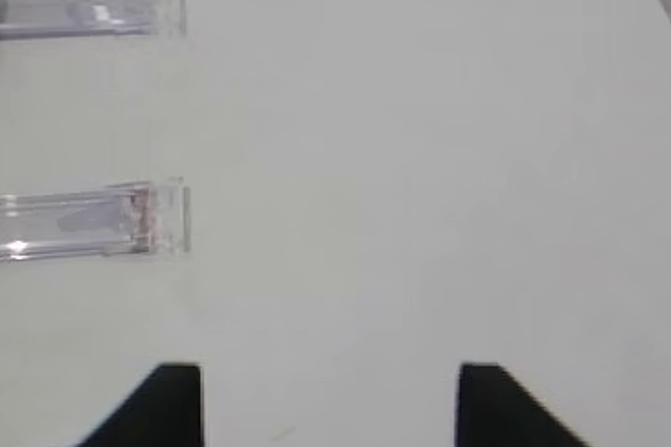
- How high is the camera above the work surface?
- About 32.1 cm.
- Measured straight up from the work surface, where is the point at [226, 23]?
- About 0.0 cm.
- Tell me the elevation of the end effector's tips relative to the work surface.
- About 20.9 cm.
